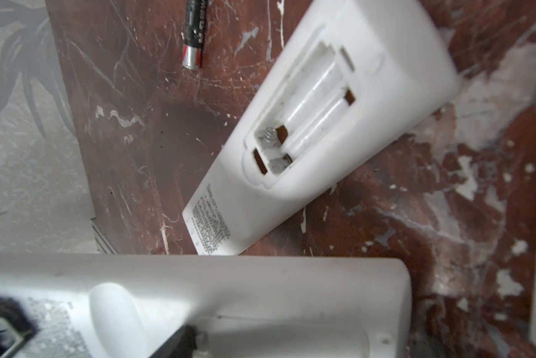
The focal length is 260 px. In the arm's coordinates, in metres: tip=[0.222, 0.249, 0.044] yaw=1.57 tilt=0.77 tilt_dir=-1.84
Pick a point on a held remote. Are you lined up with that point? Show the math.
Held remote: at (259, 309)
Where the gripper would land if lowered vertically: (295, 339)
Gap right in the image ~ -0.007 m
Gap up in the image ~ 0.015 m
Image right, in the arm's axes = (cos(yaw), sin(yaw)) = (cos(1.57), sin(1.57)) = (0.001, 1.000)
Image up, in the arm's axes = (-sin(yaw), cos(yaw)) = (-1.000, 0.001)
Move = gap right * image right + gap up * image up = -0.007 * (0.001, 1.000) + 0.015 * (-1.000, 0.001) = (-0.015, -0.007) m
Target = tip + move = (0.222, 0.249) + (-0.015, -0.007) = (0.207, 0.242) m
Distance to move = sqrt((-0.015)**2 + (-0.007)**2) = 0.017 m
Lined up (within 0.02 m)? 0.017 < 0.02, so yes
